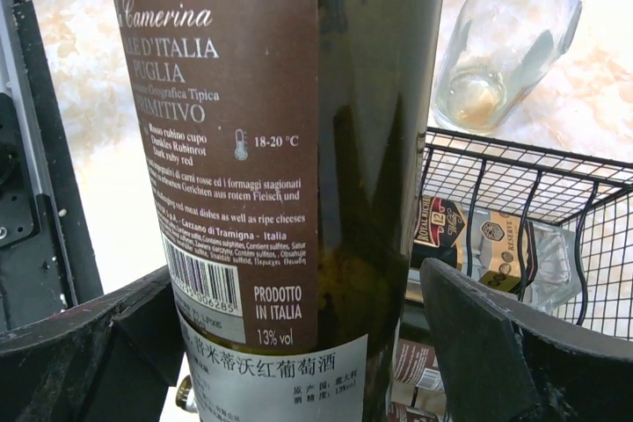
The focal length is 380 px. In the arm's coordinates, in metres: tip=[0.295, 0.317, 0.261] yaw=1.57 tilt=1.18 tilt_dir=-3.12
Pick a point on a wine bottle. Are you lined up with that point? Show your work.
Wine bottle: pixel (281, 83)
Spot straight below the gripper: (306, 266)
Error right in the picture: about 0.001 m
Error up in the picture: about 0.014 m
Picture right, in the arm's axes = (cos(yaw), sin(yaw)) = (cos(1.57), sin(1.57)) = (0.001, 1.000)
Picture up, in the arm's axes = (-sin(yaw), cos(yaw)) = (-1.000, 0.001)
Move = error right * picture right + error up * picture up = 0.001 * (0.001, 1.000) + 0.014 * (-1.000, 0.001) = (-0.014, 0.001) m
Goal = tip + move = (0.295, 0.317) + (-0.014, 0.001) = (0.281, 0.318) m
Distance to move = sqrt((-0.014)^2 + 0.001^2) = 0.014 m
Lined up (within 0.02 m)? 0.014 < 0.02, so yes
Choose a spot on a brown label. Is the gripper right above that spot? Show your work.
Brown label: pixel (221, 56)
Spot straight below the gripper: (306, 266)
Error right in the picture: about -0.008 m
Error up in the picture: about 0.017 m
Picture right, in the arm's axes = (cos(yaw), sin(yaw)) = (cos(1.57), sin(1.57)) = (0.001, 1.000)
Picture up, in the arm's axes = (-sin(yaw), cos(yaw)) = (-1.000, 0.001)
Move = error right * picture right + error up * picture up = -0.008 * (0.001, 1.000) + 0.017 * (-1.000, 0.001) = (-0.017, -0.008) m
Goal = tip + move = (0.295, 0.317) + (-0.017, -0.008) = (0.278, 0.309) m
Distance to move = sqrt((-0.017)^2 + (-0.008)^2) = 0.019 m
Lined up (within 0.02 m)? 0.019 < 0.02, so yes
